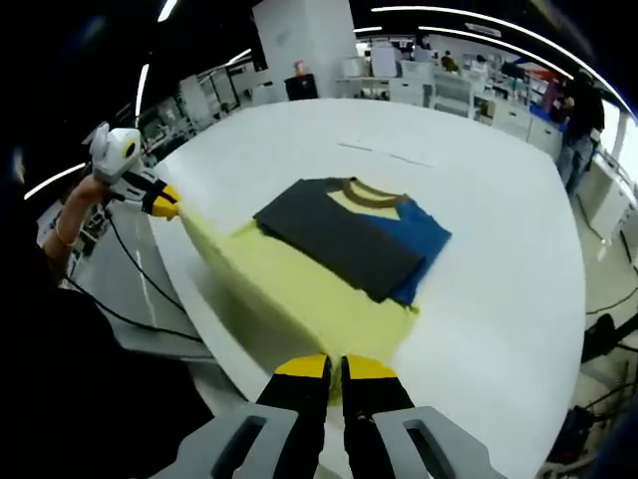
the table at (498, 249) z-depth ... 10.8 in.
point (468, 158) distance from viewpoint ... 17.7 in.
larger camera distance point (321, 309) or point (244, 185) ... Point (244, 185).
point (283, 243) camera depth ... 13.6 in.
